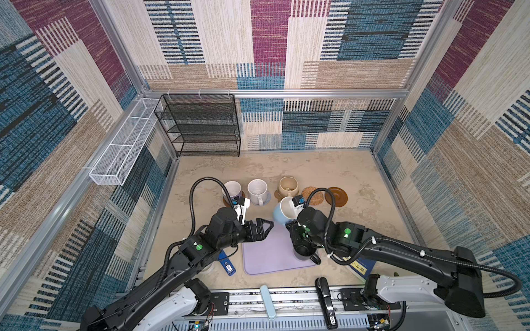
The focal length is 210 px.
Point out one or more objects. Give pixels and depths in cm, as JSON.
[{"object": "black stapler on rail", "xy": [321, 283], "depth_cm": 74.3}]
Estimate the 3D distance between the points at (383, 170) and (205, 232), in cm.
104.6
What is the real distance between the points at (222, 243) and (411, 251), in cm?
46.2
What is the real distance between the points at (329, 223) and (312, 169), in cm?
61.0
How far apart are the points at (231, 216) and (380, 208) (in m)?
0.761
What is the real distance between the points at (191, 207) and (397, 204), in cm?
98.2
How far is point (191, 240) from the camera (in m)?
0.548
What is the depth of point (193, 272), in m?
0.515
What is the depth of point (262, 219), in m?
0.658
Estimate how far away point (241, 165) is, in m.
1.170
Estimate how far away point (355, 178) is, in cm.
110.7
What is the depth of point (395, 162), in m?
1.080
